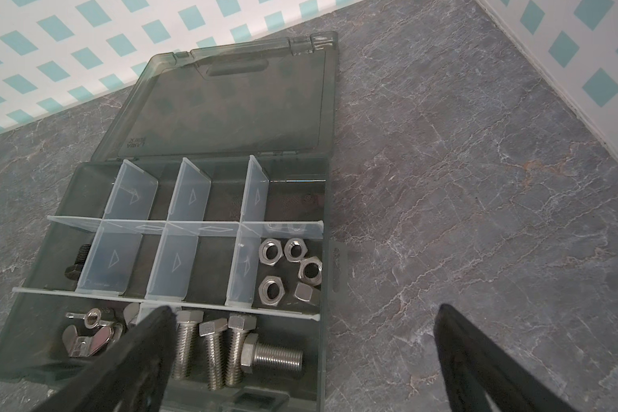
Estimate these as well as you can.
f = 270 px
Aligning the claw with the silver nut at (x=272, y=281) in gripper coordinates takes 3 centimeters left and 11 centimeters down.
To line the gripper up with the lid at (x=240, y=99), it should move 8 centimeters left and 0 centimeters up.
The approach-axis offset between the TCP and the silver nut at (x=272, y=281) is 12 centimeters.
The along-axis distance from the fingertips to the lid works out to 31 centimeters.
